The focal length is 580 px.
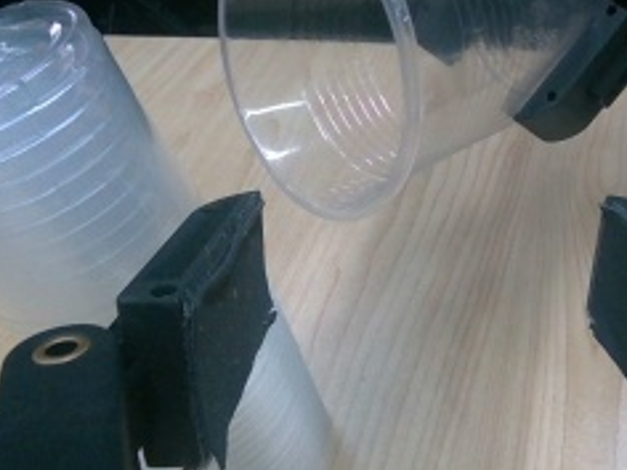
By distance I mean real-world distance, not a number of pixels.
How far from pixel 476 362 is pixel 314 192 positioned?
142 mm

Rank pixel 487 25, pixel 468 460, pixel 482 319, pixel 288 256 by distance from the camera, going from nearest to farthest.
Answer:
pixel 487 25 < pixel 468 460 < pixel 482 319 < pixel 288 256

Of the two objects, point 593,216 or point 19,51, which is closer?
point 19,51

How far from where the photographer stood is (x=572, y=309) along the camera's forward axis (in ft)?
0.84

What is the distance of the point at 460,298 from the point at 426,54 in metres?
0.19

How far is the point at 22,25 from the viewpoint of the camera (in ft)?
0.41

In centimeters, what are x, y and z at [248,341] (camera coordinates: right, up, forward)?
(-1.0, -1.7, 9.6)

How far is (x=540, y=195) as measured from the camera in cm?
30.6

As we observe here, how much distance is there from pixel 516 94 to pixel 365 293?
0.16 metres

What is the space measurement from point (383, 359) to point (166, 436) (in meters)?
0.19

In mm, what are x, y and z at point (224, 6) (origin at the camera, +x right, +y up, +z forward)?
(-21, 55, 140)

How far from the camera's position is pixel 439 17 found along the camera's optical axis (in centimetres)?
10.7

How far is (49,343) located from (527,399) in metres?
0.21

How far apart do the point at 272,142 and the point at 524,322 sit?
16.2 centimetres

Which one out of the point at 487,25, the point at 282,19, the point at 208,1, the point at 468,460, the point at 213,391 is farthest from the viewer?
the point at 208,1

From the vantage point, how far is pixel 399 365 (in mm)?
258

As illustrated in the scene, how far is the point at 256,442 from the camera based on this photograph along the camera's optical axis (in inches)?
7.49

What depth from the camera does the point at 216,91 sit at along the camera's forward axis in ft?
1.48

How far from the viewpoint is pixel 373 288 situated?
290mm

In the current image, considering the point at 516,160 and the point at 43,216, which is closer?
the point at 43,216

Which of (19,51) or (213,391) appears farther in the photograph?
(19,51)

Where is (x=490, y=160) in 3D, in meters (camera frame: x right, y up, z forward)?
(0.106, 0.044, 0.334)

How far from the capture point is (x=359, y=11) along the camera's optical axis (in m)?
0.15
